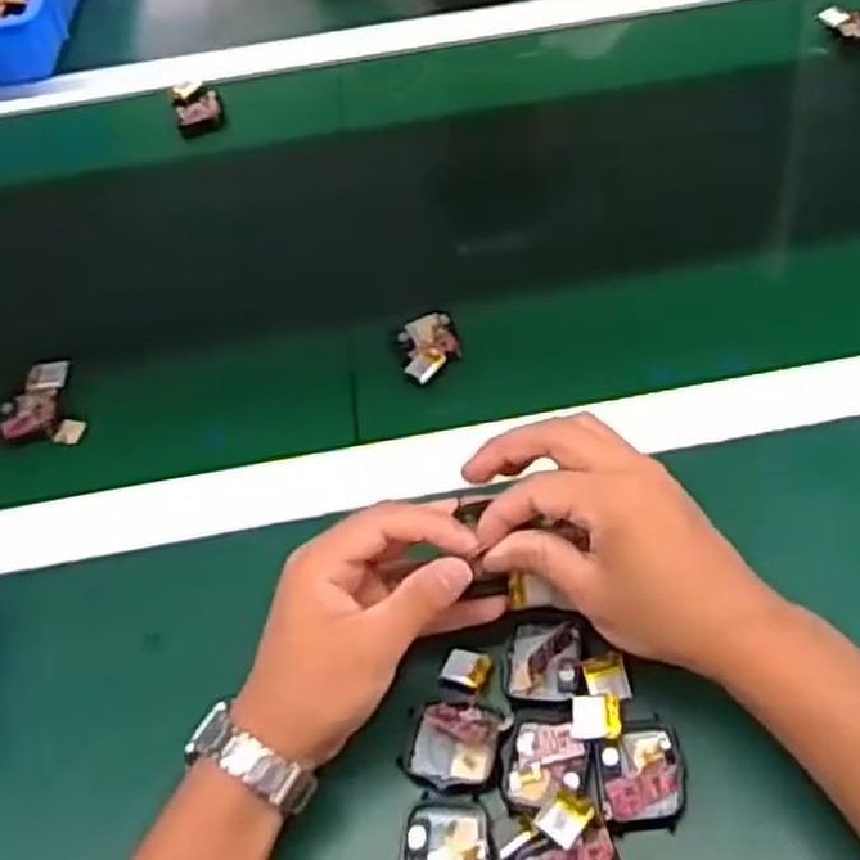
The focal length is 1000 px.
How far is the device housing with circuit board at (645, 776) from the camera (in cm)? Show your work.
Edges: (640, 721), (640, 828)
Actual size: about 4.8 cm
Size in pixels = 828 - 721 = 107 px
Depth = focal length * actual size / size in pixels = 1000 * 4.8 / 107 = 44.9 cm
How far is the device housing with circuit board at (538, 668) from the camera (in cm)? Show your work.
Edges: (542, 624), (542, 705)
Actual size: about 3.9 cm
Size in pixels = 705 - 624 = 81 px
Depth = focal length * actual size / size in pixels = 1000 * 3.9 / 81 = 48.1 cm
